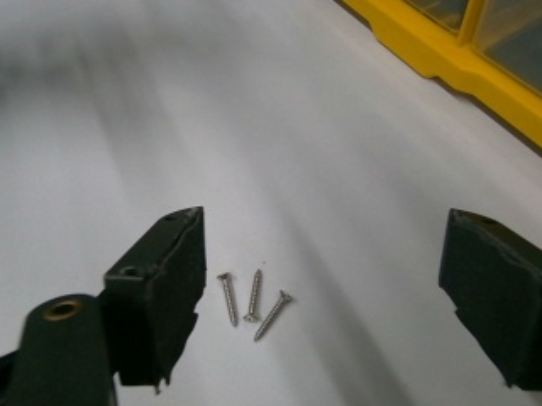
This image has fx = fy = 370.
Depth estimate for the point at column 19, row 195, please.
237 millimeters
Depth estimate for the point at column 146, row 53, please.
287 millimeters
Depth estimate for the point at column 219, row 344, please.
166 millimeters
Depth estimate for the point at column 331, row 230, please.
183 millimeters
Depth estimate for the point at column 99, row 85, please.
277 millimeters
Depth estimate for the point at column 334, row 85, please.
233 millimeters
